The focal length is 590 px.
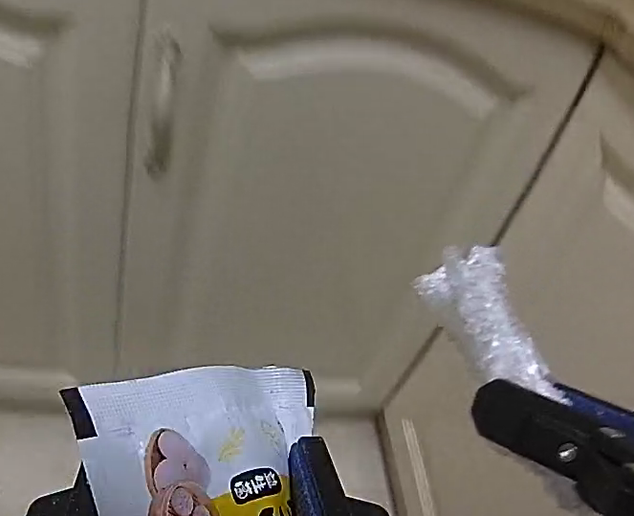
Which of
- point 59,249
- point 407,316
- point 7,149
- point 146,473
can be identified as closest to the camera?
point 146,473

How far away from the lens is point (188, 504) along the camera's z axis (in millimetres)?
95

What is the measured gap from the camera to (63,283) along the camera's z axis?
2.480ft

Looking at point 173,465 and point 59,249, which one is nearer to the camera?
point 173,465

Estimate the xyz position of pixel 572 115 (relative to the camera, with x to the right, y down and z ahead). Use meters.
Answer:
(0.288, -0.159, 0.626)

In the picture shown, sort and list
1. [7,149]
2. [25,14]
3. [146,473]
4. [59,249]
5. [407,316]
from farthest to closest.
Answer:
1. [407,316]
2. [59,249]
3. [7,149]
4. [25,14]
5. [146,473]

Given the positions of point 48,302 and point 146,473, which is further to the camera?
point 48,302

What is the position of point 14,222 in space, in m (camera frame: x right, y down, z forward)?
(-0.355, -0.047, 0.660)

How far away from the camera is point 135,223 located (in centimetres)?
70.1

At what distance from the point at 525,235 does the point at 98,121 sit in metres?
0.505

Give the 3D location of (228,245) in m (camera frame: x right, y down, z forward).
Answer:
(-0.110, -0.015, 0.755)

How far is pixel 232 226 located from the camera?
733 millimetres

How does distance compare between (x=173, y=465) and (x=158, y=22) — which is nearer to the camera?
(x=173, y=465)

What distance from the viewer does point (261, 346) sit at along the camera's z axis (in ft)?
3.063

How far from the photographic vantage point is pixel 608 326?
1.899 feet

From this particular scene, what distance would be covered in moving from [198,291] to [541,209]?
45.7 centimetres

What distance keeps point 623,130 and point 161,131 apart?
1.568 feet

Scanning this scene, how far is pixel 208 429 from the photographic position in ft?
0.329

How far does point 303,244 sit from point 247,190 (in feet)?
0.395

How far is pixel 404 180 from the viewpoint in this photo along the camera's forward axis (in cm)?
72.5

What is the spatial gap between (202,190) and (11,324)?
0.372 metres

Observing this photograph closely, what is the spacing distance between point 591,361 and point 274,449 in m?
0.581

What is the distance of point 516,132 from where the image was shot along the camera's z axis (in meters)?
0.689
